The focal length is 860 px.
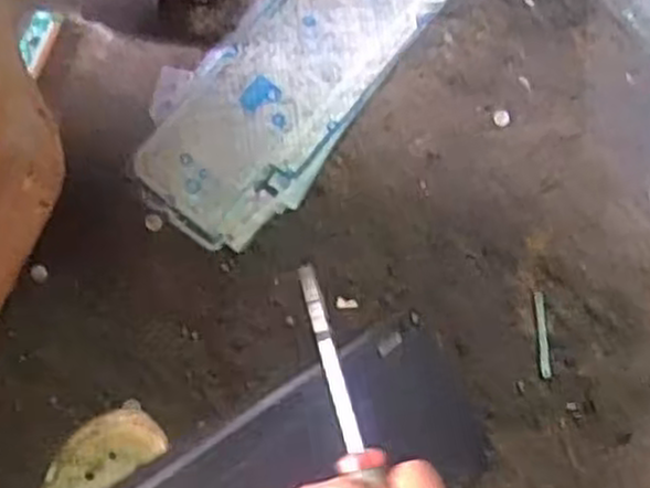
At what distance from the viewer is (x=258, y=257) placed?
2.390 ft

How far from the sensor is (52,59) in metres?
0.733

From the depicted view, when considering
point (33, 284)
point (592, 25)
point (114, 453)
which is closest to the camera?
point (114, 453)

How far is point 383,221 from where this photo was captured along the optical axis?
2.468ft

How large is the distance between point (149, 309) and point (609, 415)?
0.393m

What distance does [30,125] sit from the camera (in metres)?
0.526

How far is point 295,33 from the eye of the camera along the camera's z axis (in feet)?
2.532

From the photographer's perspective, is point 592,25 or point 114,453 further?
point 592,25

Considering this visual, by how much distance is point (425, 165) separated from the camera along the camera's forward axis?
769mm

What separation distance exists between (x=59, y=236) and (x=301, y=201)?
20.6cm

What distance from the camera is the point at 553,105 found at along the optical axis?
80.3cm

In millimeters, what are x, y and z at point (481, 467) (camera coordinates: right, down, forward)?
(125, 179, 706)

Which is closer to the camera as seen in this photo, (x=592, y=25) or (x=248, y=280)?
(x=248, y=280)

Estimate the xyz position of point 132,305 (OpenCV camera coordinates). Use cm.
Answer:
(-16.0, 5.0, 70.6)

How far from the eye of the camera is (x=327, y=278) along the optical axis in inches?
28.94

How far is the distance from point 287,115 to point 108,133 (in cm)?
15.6

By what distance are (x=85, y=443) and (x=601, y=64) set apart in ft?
1.882

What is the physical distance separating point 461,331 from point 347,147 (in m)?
0.188

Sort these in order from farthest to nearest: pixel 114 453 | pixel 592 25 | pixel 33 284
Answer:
pixel 592 25 > pixel 33 284 > pixel 114 453

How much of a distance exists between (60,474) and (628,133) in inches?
22.71

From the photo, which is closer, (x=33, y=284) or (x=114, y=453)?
(x=114, y=453)

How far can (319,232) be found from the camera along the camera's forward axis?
2.434ft

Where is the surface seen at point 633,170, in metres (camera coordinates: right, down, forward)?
(0.281, -0.068, 0.799)
